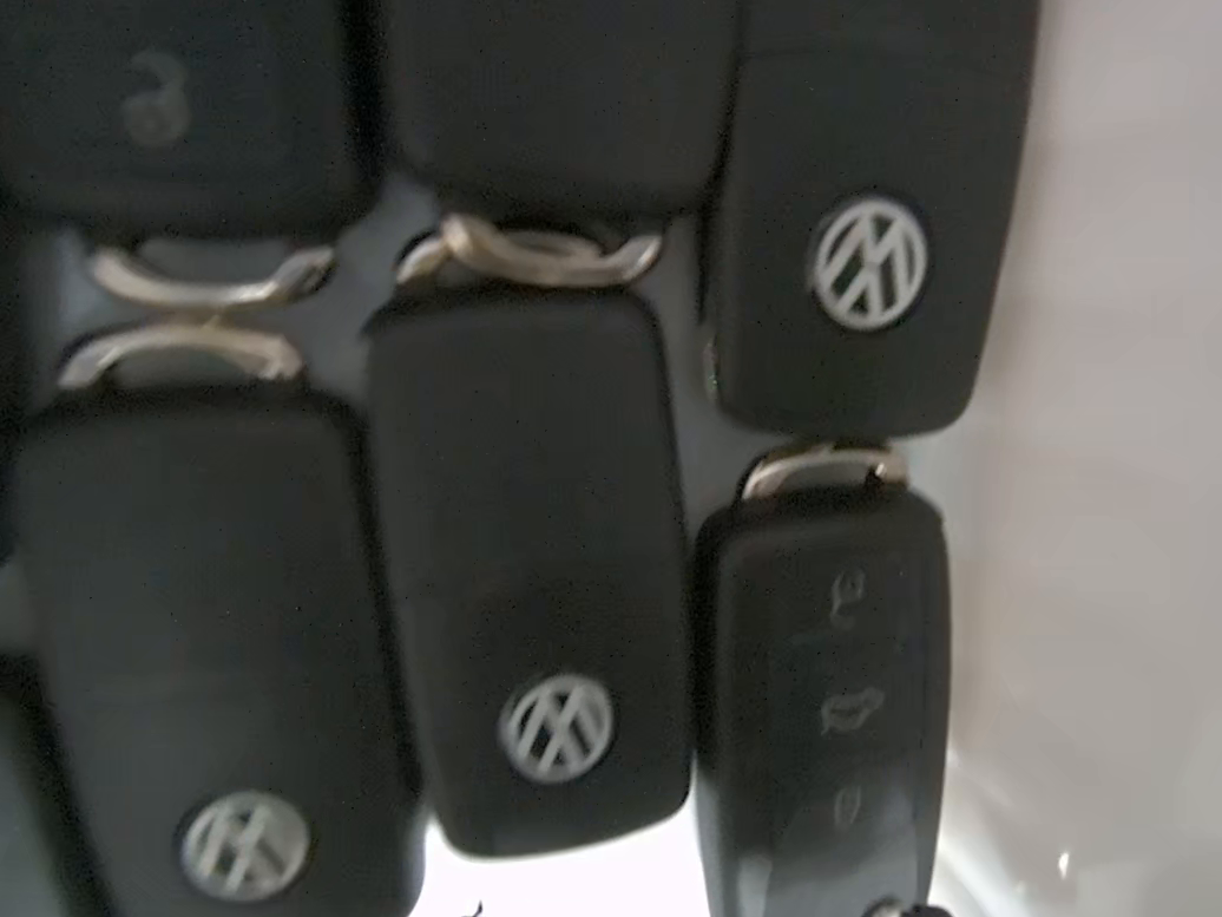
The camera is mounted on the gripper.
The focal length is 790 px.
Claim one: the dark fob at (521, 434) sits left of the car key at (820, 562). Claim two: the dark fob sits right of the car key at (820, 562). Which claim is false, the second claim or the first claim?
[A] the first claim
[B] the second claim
[B] the second claim
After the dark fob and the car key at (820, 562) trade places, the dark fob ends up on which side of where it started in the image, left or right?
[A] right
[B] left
[A] right
